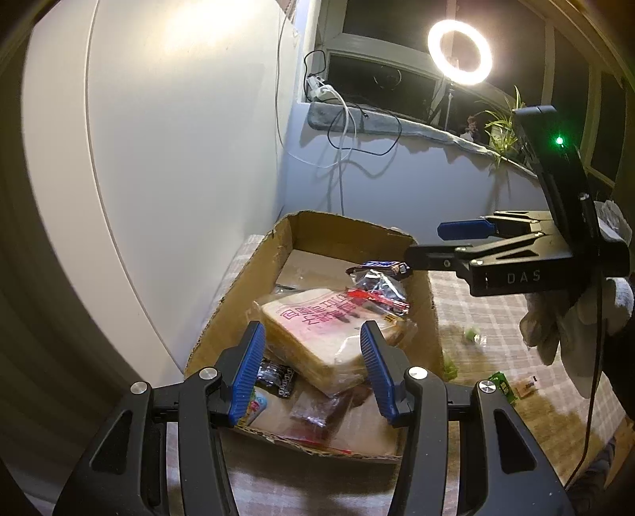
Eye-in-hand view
Distance, the point at 275,233 to the point at 329,68? Report lengths in mm. Digits only.

1310

If you stretched a string from the point at 160,365 straight to the point at 345,292, how long would it be? Report lengths in mm. Digits only.

167

Given the point at 395,187 and the point at 345,292, return the one closer to the camera.

point at 345,292

Which is closest to the camera between the point at 275,233 and the point at 329,68?

point at 275,233

From where the camera is, is the point at 399,459 the more distant one compared to the point at 160,365?

nope

Please compute the straight-line distance between the point at 395,187 and the point at 399,459. Report lengths in mm. Digits only.

706

what is distance of the point at 306,300 to the camera
Report lengths in mm. Digits only.

207

